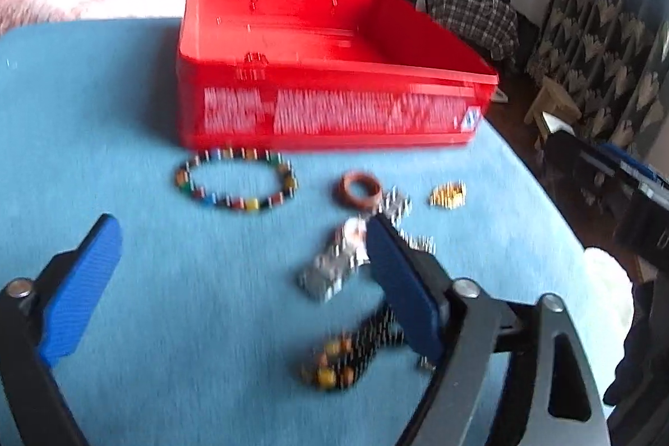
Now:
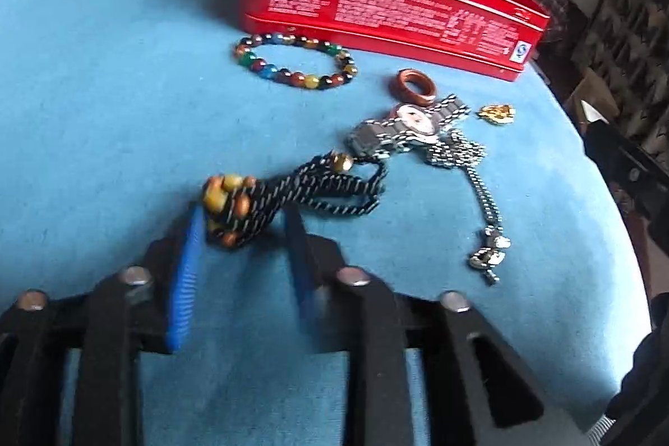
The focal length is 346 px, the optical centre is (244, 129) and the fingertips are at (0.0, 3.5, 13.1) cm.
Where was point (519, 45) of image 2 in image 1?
[469, 112]
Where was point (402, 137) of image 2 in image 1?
[349, 265]
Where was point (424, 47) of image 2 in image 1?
[368, 139]
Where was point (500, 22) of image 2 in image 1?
[446, 97]
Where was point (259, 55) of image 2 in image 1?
[198, 180]
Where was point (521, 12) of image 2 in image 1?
[469, 82]
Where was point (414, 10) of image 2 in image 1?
[354, 106]
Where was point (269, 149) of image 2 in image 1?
[215, 291]
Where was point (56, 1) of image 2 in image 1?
[0, 119]
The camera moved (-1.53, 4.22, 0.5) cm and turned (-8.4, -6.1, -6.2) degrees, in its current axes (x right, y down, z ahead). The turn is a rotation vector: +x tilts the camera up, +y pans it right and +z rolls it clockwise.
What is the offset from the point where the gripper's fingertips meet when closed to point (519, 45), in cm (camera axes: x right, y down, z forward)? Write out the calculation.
Same point in image 1: (469, 112)
Lens distortion: too large to triangulate
Depth by eye ≈ 20.1 cm
Right of the camera ≈ 21.6 cm
Down from the camera ≈ -6.6 cm
From the fingertips = (right, down, depth) - fingertips = (21.6, -6.6, 20.1) - (0.0, 3.5, 13.1) = (21.6, -10.1, 7.0) cm
Between the fingers? no
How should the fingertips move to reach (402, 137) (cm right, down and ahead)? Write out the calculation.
Same point in image 1: (349, 265)
Lens distortion: too large to triangulate
Depth by eye ≈ 15.7 cm
Right of the camera ≈ 7.8 cm
Down from the camera ≈ 0.4 cm
From the fingertips = (right, down, depth) - fingertips = (7.8, 0.4, 15.7) - (0.0, 3.5, 13.1) = (7.8, -3.1, 2.6) cm
Between the fingers? no
